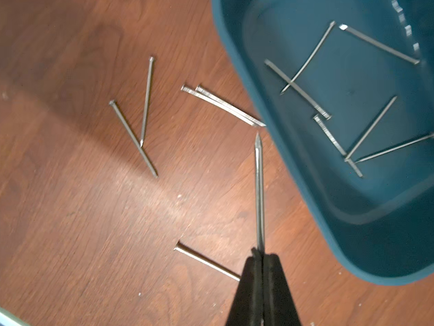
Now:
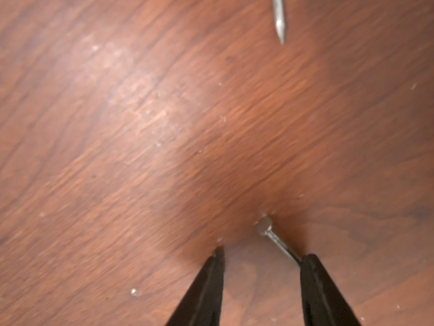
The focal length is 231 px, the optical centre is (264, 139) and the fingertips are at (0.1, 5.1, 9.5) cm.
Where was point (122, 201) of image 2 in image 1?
[125, 250]
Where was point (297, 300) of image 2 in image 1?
[212, 278]
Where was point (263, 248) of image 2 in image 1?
[181, 255]
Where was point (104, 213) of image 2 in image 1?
[120, 258]
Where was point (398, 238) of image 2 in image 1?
[241, 229]
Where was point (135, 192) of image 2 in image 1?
[128, 245]
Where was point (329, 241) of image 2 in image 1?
[211, 241]
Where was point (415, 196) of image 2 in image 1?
[236, 208]
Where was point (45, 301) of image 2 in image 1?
[106, 310]
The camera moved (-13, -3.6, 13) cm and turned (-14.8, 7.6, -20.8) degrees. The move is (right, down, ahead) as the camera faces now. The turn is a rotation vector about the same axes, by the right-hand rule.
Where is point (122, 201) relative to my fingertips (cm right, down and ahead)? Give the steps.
In image 1: (125, 250)
Lens distortion: small, but non-square pixels can throw off triangulation
Estimated depth ≈ 8.4 cm
Right of the camera ≈ -5.1 cm
Down from the camera ≈ 2.1 cm
From the fingertips = (right, down, depth) − fingertips = (-5.1, 2.1, 8.4) − (0.1, 5.1, 9.5) = (-5.2, -3.0, -1.1) cm
Between the fingers? no
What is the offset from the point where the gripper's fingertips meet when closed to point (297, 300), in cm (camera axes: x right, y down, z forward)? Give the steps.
In image 1: (212, 278)
Lens distortion: small
Corrected for the turn = (212, 278) rotated by (14.8, -7.6, 20.8) degrees = (152, 182)
Parallax in x = 152 − 297 = -145 px
Pixels from centre = 152 − 264 = -112 px
Depth = (focal length × move right − pixels from centre × move ahead) / parallax = (231 × (-13) − (-112) × 13) / (-145) = (-3003 − (-1456)) / (-145) = -1547 / (-145) = 10.7 cm
Right of the camera ≈ 1.5 cm
Down from the camera ≈ 7.0 cm
From the fingertips = (right, down, depth) − fingertips = (1.5, 7.0, 10.7) − (0.1, 5.1, 9.5) = (1.4, 1.9, 1.2) cm
Between the fingers? no
